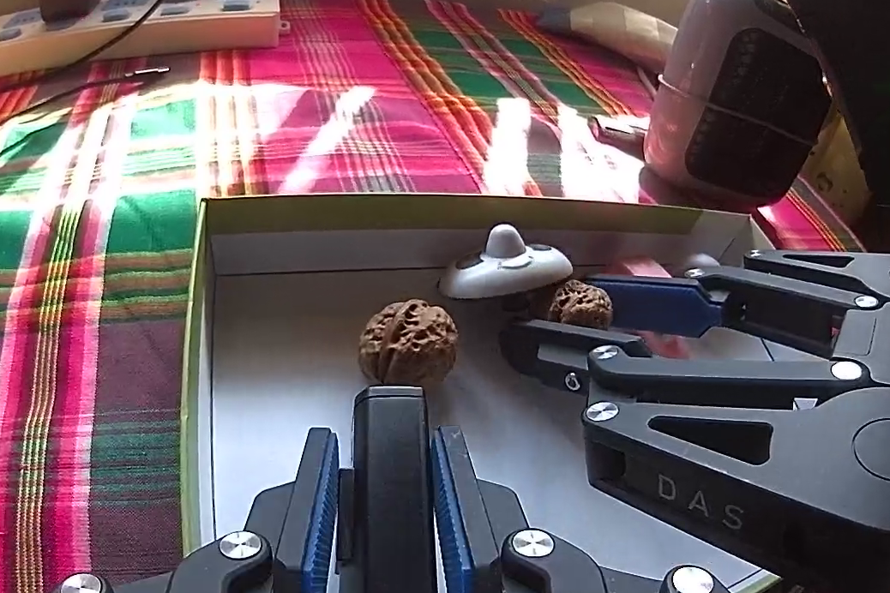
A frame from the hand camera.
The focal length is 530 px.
The white smiley-face toy — how long is it? (Unit: millimetres) Leave out the unit.
38
Could you figure out which of the loose walnut and the small heater is farther away?
small heater
The white smiley-face toy located at (504,266) from the small heater located at (736,104), distance? (Unit: millimetres) Leave out the unit.
188
